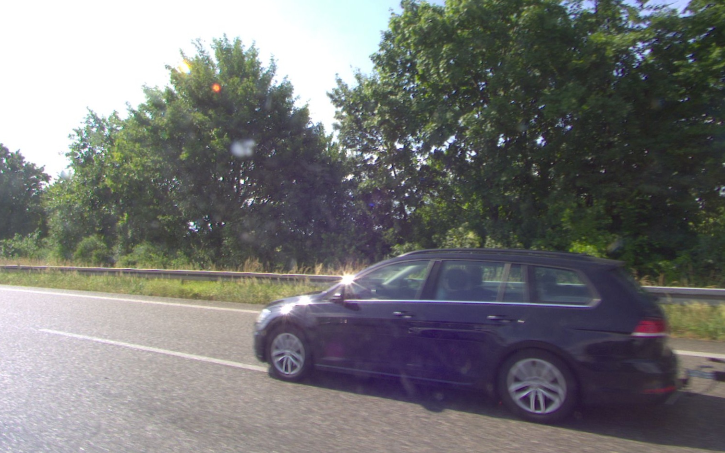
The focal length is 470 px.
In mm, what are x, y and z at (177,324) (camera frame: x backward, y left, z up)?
(-9051, 3583, -1838)

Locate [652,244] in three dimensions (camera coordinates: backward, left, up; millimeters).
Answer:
(-11804, -7213, -426)

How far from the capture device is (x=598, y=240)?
454 inches

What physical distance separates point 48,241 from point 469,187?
27.4 metres

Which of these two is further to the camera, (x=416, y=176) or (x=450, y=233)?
(x=416, y=176)

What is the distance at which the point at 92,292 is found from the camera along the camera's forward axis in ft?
51.9

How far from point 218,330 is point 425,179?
38.4 feet

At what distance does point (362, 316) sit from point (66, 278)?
60.8 ft

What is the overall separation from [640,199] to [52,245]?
2685 cm

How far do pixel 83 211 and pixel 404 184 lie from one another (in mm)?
18807

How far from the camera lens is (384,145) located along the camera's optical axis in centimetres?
1830

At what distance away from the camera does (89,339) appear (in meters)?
7.63

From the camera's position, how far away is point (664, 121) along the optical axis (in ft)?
37.9

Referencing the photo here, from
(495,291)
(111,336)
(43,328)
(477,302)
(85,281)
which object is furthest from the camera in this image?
(85,281)

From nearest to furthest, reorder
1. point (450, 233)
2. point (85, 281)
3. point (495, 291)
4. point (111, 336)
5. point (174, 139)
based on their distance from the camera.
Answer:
point (495, 291) → point (111, 336) → point (450, 233) → point (85, 281) → point (174, 139)

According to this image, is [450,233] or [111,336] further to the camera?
[450,233]

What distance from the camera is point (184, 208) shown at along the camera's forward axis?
68.5ft

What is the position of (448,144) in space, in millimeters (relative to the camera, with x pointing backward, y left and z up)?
(-15936, -2886, 2653)

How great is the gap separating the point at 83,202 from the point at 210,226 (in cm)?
990

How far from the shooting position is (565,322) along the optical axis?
388cm

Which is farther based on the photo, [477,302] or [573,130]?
[573,130]

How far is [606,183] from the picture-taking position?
12677 mm

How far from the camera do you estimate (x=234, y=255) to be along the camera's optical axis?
59.1ft
